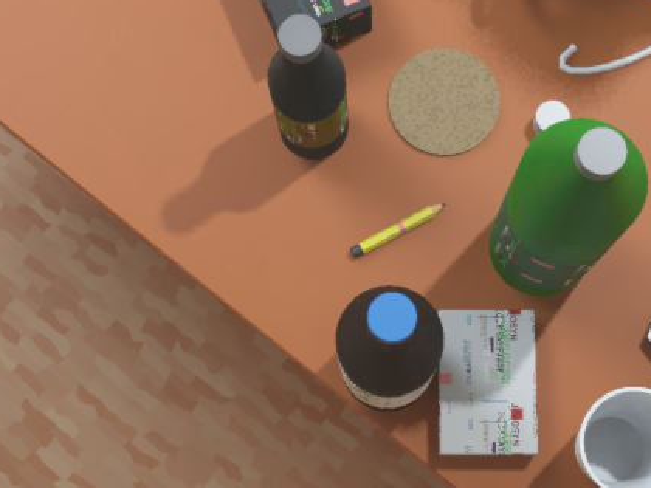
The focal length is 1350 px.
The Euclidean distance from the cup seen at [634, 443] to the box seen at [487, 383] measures 132 mm.
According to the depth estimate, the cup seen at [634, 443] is 1100 mm from the camera.
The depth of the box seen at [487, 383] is 1091 mm.
